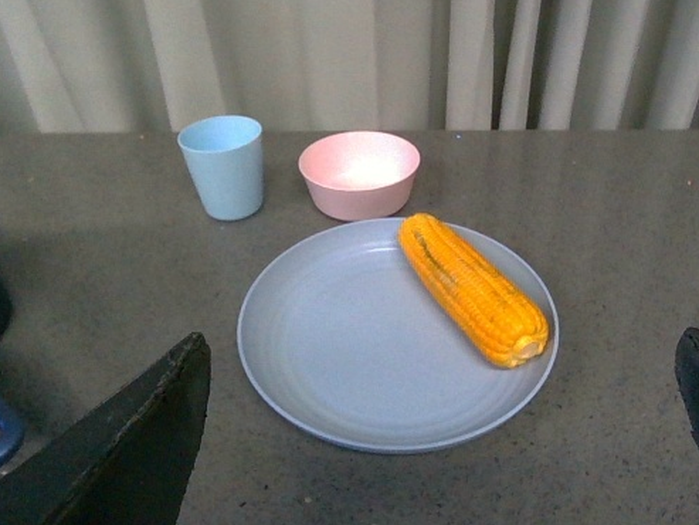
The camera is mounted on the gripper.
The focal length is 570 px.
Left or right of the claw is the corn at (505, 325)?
Right.
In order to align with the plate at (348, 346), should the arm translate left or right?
Left.
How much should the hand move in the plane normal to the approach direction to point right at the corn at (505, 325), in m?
Right by 0.064 meters, down by 0.176 meters.
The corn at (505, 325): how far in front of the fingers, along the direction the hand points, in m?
Roughly 0.211 meters.
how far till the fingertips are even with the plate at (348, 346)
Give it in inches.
Roughly 9.1 inches.
